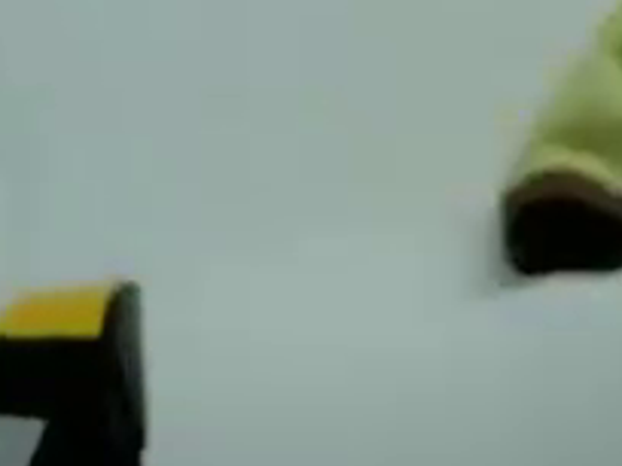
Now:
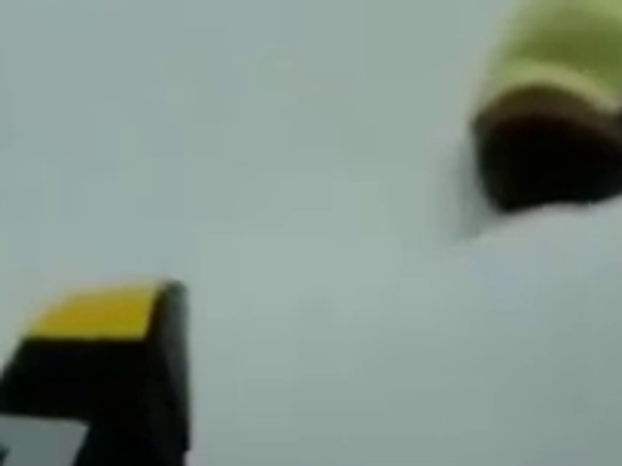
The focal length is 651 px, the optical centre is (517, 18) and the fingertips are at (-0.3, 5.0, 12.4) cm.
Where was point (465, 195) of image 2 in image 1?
[491, 258]
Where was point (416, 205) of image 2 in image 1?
[440, 265]
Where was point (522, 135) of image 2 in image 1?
[545, 212]
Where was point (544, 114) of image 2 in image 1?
[565, 194]
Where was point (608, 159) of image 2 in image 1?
[621, 236]
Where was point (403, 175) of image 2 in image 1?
[429, 238]
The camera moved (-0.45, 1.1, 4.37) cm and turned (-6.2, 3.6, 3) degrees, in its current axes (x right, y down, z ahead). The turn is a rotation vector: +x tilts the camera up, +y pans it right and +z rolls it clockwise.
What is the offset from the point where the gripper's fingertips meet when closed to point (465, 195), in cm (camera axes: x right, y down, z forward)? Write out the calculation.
Same point in image 1: (491, 258)
Lens distortion: too large to triangulate
Estimated depth ≈ 30.9 cm
Right of the camera ≈ -2.5 cm
Down from the camera ≈ 8.7 cm
From the fingertips = (right, down, depth) - fingertips = (-2.5, 8.7, 30.9) - (-0.3, 5.0, 12.4) = (-2.2, 3.7, 18.5) cm
Between the fingers? no
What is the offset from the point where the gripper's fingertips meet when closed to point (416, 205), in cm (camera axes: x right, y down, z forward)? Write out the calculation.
Same point in image 1: (440, 265)
Lens distortion: too large to triangulate
Estimated depth ≈ 29.9 cm
Right of the camera ≈ -4.8 cm
Down from the camera ≈ 9.0 cm
From the fingertips = (right, down, depth) - fingertips = (-4.8, 9.0, 29.9) - (-0.3, 5.0, 12.4) = (-4.5, 4.0, 17.5) cm
Between the fingers? no
